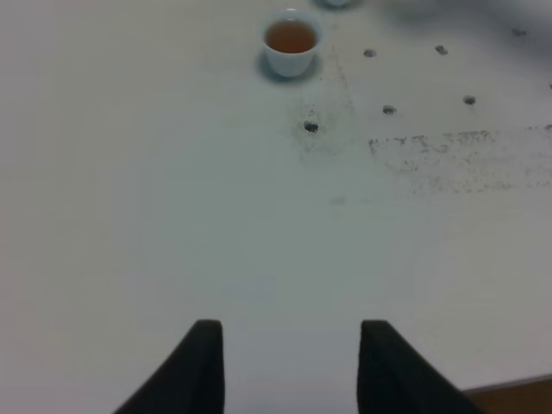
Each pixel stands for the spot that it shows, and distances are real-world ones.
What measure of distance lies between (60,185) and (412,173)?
261 millimetres

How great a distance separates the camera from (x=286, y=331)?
1.069 ft

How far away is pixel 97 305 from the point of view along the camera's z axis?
336mm

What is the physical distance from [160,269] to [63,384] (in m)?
0.09

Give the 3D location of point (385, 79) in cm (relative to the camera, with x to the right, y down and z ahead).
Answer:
(9.0, -11.1, 44.8)

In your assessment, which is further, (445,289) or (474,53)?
(474,53)

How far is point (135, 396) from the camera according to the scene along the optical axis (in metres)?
0.09

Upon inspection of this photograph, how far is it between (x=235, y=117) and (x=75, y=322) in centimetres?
19.6

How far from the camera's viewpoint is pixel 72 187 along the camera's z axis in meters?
0.39

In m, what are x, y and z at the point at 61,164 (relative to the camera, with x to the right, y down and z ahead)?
(-0.166, -0.035, 0.399)

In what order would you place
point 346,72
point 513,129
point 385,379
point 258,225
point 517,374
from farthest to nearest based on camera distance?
point 346,72, point 513,129, point 258,225, point 517,374, point 385,379

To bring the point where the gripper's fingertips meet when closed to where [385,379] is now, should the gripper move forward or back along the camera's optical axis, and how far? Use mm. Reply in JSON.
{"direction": "back", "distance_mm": 26}

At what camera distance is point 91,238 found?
1.190 ft

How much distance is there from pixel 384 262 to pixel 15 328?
0.24m

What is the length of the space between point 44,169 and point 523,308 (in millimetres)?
349

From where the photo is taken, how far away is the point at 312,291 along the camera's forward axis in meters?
0.34

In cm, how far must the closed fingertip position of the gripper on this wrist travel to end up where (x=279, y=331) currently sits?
20.7

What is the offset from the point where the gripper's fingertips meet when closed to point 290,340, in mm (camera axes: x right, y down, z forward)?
(2, 50, 199)

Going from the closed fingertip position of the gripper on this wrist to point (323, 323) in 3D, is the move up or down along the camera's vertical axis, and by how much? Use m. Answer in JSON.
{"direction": "down", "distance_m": 0.041}

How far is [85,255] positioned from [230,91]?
0.18 meters

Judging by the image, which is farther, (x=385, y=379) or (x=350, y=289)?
(x=350, y=289)

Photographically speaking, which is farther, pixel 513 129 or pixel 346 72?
pixel 346 72

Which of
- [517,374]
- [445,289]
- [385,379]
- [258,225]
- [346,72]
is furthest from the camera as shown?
[346,72]

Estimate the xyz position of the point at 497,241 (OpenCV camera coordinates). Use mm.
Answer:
(149, 22, 362)

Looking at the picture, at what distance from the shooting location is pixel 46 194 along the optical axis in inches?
15.08

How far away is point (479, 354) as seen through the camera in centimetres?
31.9

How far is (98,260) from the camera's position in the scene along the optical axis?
35.3 cm
